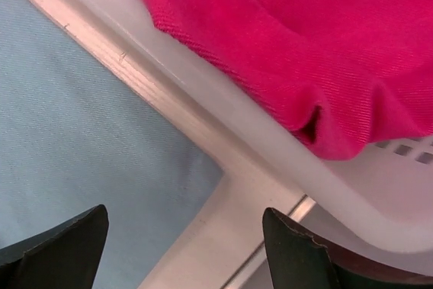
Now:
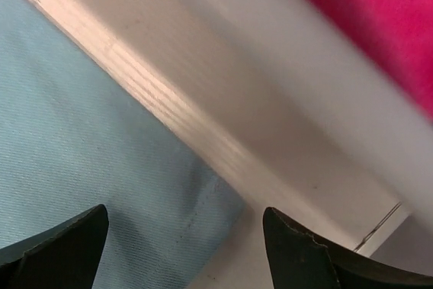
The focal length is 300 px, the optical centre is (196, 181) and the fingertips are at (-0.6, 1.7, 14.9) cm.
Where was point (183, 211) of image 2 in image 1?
[179, 178]
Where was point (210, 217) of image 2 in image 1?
[199, 182]
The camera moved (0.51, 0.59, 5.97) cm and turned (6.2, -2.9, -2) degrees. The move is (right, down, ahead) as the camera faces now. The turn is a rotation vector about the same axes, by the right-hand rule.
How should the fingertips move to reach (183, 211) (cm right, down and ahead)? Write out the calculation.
Same point in image 1: (179, 178)
Lens distortion: small
Corrected for the turn = (179, 178) rotated by (-6.2, 2.9, 2) degrees = (194, 210)
Parallax in x = 194 − 183 = 11 px
Pixels from centre = 194 − 196 = -2 px
Depth = (focal length × move right − pixels from centre × move ahead) ÷ parallax = (300 × 0.51 − (-2) × 5.97) ÷ 11 = (153 − (-11.94)) ÷ 11 = 164.94 ÷ 11 = 15.0 cm
Right of the camera = (x − centre x) × depth ÷ focal length = (183 − 196) × 15.0 ÷ 300 = -0.7 cm
Down from the camera = (y − centre y) × depth ÷ focal length = (211 − 181) × 15.0 ÷ 300 = 1.5 cm
From the fingertips = (right, down, depth) − fingertips = (-0.7, 1.5, 15.0) − (-0.6, 1.7, 14.9) = (-0.1, -0.2, 0.1) cm
Between the fingers? yes
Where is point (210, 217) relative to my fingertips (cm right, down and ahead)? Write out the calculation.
Same point in image 1: (199, 182)
Lens distortion: small
Corrected for the turn = (199, 182) rotated by (-6.2, 2.9, 2) degrees = (214, 215)
Parallax in x = 214 − 210 = 4 px, too small to triangulate
Depth by eye ≈ 15.8 cm
Right of the camera = (x − centre x) × depth ÷ focal length = (210 − 196) × 15.8 ÷ 300 = 0.7 cm
Down from the camera = (y − centre y) × depth ÷ focal length = (217 − 181) × 15.8 ÷ 300 = 1.9 cm
From the fingertips = (right, down, depth) − fingertips = (0.7, 1.9, 15.8) − (-0.6, 1.7, 14.9) = (1.3, 0.2, 0.9) cm
Between the fingers? yes
